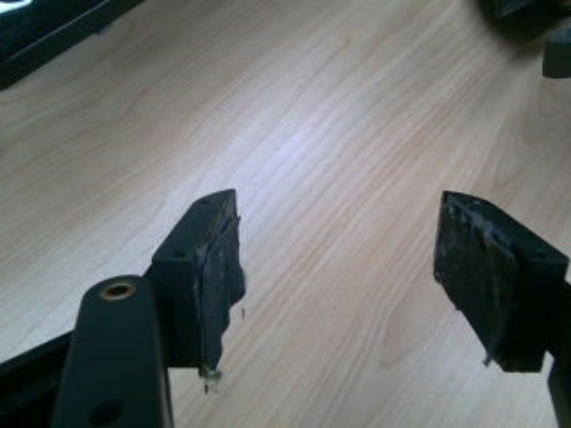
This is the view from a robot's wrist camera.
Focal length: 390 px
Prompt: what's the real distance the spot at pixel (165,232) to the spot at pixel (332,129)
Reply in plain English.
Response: Roughly 108 millimetres in a straight line.

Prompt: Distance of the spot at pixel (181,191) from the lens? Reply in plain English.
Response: 192 millimetres.

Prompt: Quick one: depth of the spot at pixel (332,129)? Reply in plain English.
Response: Depth: 220 millimetres.

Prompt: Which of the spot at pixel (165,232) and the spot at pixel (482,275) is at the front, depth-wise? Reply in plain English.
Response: The spot at pixel (482,275) is nearer.

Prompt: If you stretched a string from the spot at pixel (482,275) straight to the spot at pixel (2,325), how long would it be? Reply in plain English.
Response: 177 millimetres

